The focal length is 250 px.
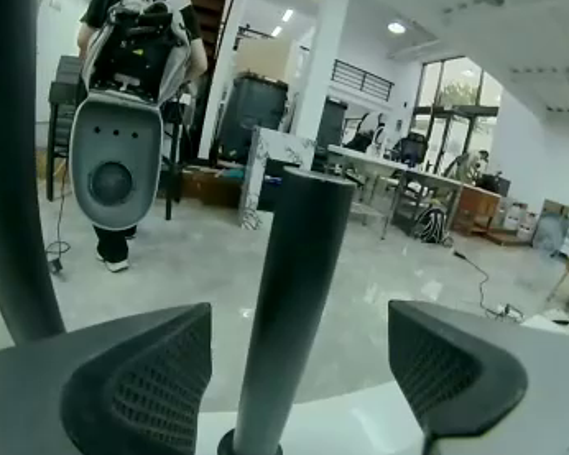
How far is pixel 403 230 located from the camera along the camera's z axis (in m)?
2.92

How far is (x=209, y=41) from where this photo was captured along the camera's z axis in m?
2.84

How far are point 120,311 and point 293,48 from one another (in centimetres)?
366.2

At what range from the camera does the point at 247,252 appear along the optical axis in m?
1.66

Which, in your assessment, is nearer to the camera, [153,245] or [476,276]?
[153,245]

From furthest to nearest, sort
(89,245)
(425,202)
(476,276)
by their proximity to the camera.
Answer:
1. (425,202)
2. (476,276)
3. (89,245)

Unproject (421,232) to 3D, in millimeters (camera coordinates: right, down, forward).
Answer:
(1590, 93, 2660)

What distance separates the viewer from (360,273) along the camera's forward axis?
5.615ft

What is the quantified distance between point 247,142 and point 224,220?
85.2cm

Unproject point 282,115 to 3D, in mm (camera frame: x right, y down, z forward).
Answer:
(-35, -1144, 2374)

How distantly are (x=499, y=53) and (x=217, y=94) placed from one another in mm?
4067

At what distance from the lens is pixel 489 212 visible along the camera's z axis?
3.29m

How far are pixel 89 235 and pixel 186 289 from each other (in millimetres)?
750

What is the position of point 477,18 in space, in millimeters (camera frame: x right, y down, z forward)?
(2376, -2490, 1856)

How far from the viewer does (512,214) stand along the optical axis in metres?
3.84

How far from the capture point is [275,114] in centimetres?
234.1

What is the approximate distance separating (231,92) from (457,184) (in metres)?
2.92

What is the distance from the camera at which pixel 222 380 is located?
80.0 cm

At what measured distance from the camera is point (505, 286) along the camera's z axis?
1.83 metres

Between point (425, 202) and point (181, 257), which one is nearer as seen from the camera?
point (181, 257)

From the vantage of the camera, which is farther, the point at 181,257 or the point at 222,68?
the point at 222,68

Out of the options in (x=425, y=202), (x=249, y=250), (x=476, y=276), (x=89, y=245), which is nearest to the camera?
(x=89, y=245)

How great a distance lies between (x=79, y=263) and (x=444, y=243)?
11.060 ft
